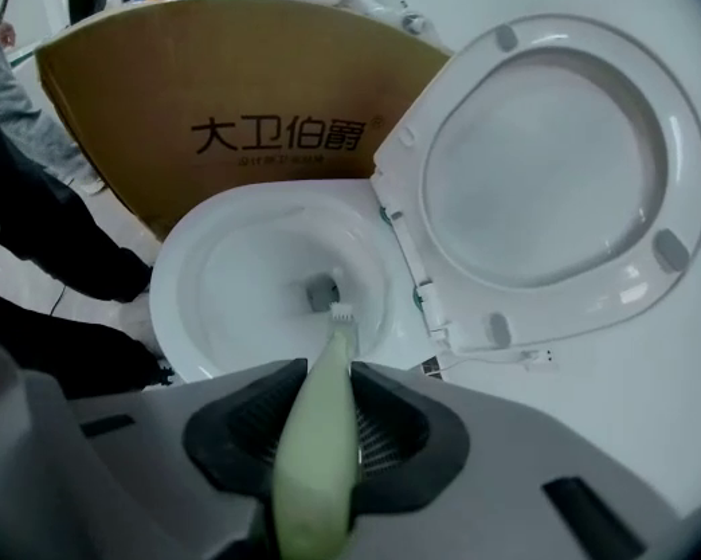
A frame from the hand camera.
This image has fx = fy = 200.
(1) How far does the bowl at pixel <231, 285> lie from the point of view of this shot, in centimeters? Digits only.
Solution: 32.5
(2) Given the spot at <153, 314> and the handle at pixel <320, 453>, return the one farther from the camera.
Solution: spot at <153, 314>
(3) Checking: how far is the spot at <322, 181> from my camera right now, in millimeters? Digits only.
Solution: 343
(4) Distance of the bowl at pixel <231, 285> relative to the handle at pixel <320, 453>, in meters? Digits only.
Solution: 0.329
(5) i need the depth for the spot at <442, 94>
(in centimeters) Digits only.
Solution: 19.6
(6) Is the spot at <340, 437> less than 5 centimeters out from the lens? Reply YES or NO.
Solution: NO
